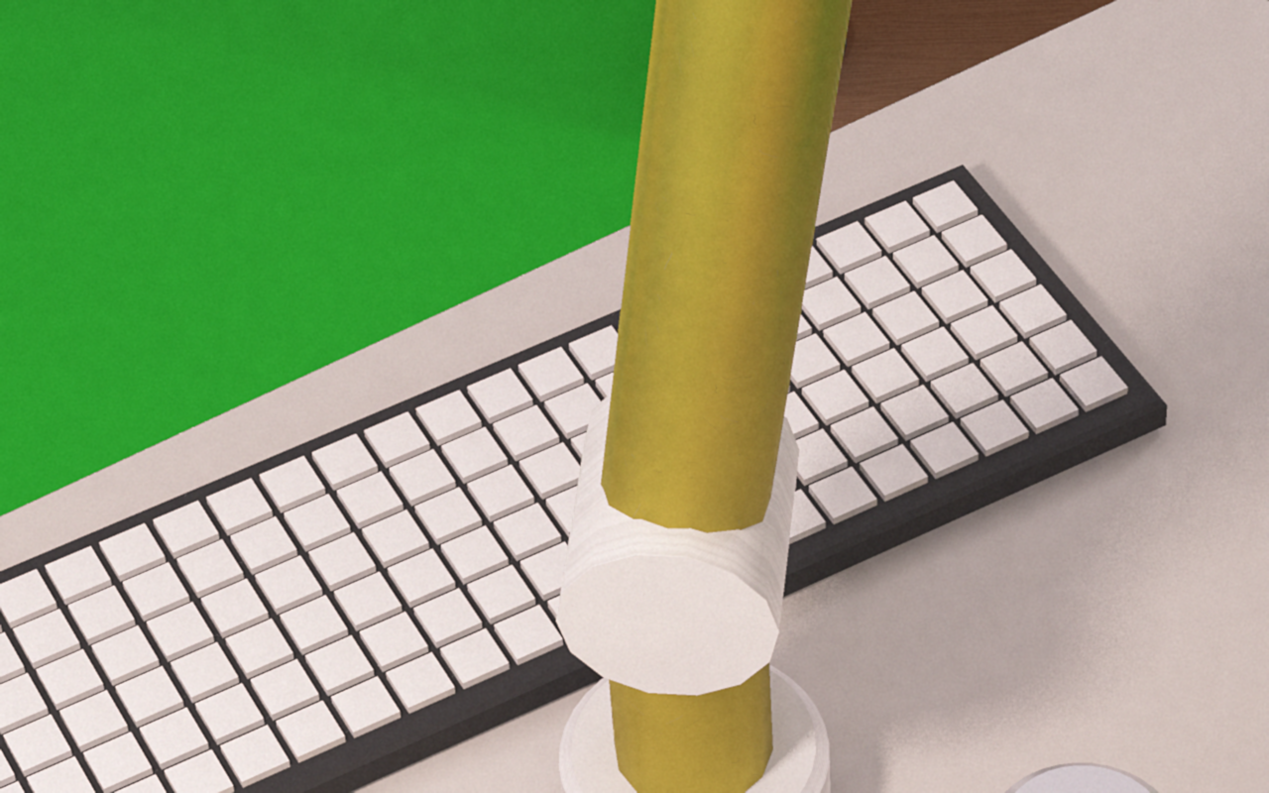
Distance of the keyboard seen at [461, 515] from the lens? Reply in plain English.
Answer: Depth: 1.39 m.
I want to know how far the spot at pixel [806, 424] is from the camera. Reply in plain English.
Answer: I'd estimate 1.41 m.
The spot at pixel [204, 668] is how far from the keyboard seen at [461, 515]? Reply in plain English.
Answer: About 0.10 m, straight-line.
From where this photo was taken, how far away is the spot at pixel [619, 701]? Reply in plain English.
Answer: Depth: 1.27 m.
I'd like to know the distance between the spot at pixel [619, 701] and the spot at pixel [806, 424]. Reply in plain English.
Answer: Approximately 0.18 m.
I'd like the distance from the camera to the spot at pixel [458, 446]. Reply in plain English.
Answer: The spot at pixel [458, 446] sits about 1.41 m away.
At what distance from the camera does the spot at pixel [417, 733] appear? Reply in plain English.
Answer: Its depth is about 1.34 m.
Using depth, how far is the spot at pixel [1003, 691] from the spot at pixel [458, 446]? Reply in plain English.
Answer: Roughly 0.20 m in a straight line.
